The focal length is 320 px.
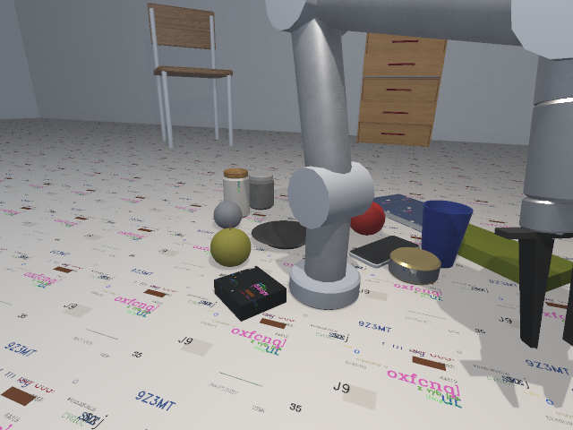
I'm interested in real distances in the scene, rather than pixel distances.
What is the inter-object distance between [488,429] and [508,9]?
14.63 inches

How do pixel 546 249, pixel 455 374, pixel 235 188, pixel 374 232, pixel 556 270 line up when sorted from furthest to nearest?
pixel 235 188
pixel 374 232
pixel 556 270
pixel 455 374
pixel 546 249

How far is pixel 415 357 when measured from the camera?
39.1cm

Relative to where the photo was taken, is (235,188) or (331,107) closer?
(331,107)

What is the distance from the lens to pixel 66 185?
109.7 centimetres

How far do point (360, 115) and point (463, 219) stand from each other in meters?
1.902

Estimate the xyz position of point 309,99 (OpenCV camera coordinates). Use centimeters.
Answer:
(3.0, -15.2, 42.5)

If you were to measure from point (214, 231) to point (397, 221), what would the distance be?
46.5cm

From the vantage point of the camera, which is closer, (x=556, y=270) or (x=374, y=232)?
(x=556, y=270)

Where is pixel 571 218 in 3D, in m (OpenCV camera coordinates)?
(0.224, 0.002, 0.253)

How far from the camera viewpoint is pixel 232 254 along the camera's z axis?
1.831 feet

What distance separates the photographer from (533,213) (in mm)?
262

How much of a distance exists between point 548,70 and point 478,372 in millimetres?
319

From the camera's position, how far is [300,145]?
7.305 ft

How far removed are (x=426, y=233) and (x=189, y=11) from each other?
7.372 feet

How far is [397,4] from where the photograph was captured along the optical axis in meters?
0.318

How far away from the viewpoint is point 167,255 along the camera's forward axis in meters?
0.629

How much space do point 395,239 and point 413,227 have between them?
0.116m

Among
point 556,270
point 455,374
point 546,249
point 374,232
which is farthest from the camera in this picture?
point 374,232

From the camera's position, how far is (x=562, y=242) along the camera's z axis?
2.416ft

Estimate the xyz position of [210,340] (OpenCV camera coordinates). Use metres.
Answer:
(-0.097, 0.161, 0.411)

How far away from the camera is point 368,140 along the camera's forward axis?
2.437m

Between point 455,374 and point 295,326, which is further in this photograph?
point 295,326
